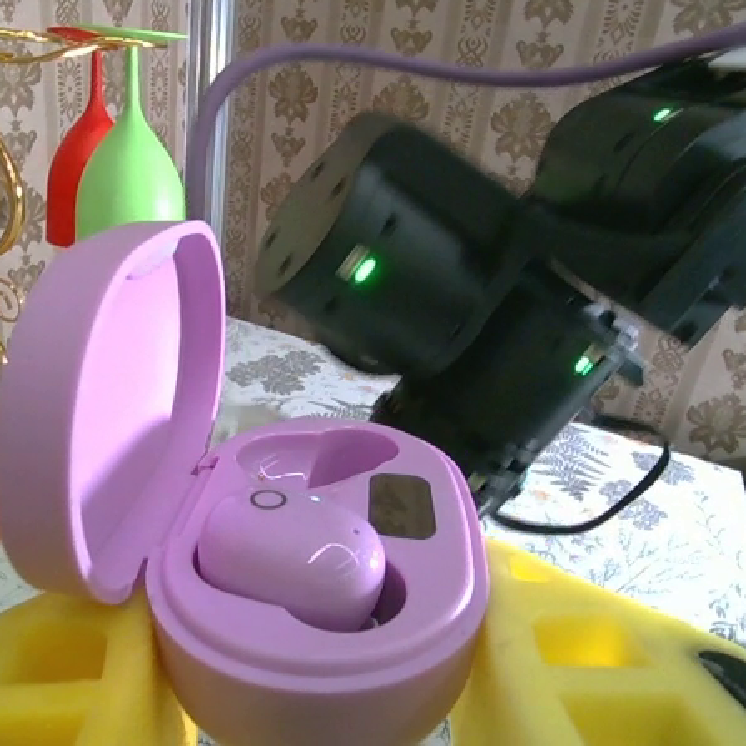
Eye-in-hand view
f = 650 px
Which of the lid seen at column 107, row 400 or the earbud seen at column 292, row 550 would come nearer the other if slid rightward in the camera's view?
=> the lid
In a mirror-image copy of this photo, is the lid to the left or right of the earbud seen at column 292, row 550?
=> right
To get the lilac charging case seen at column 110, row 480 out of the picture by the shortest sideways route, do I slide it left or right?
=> left
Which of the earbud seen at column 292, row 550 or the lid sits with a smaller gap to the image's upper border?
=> the lid
